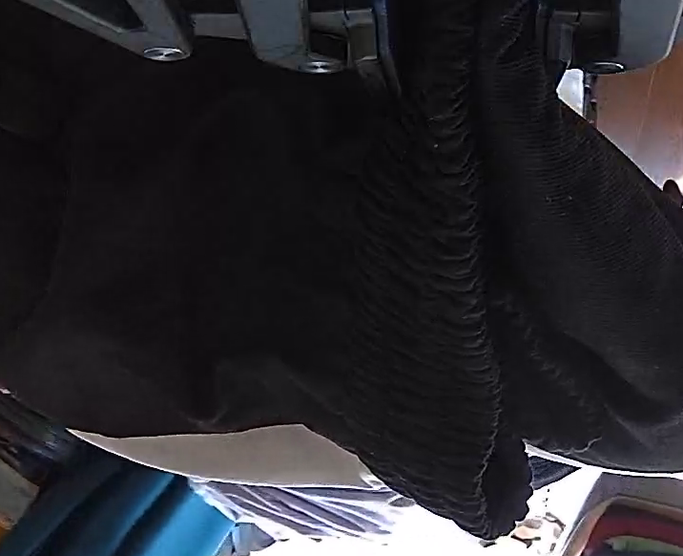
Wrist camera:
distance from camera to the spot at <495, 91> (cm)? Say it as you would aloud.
Ten centimetres.
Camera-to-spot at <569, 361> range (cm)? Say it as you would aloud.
Thirteen centimetres.
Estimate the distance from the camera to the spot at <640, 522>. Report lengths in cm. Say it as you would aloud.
Ninety-two centimetres.
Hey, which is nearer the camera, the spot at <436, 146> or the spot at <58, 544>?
The spot at <436, 146>.
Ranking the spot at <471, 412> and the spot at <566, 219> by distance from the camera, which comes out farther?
The spot at <471, 412>.
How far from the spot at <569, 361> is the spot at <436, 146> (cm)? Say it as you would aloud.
Five centimetres.
